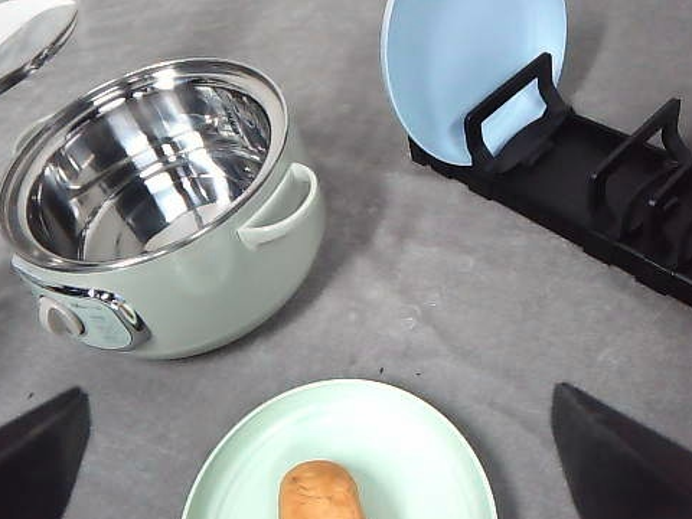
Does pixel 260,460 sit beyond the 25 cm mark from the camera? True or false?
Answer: true
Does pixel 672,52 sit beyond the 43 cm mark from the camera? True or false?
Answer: true
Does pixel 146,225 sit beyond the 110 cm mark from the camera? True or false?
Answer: false
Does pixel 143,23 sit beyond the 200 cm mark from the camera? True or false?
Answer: false
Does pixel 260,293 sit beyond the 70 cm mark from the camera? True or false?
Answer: false
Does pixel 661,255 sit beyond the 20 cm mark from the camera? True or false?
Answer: true
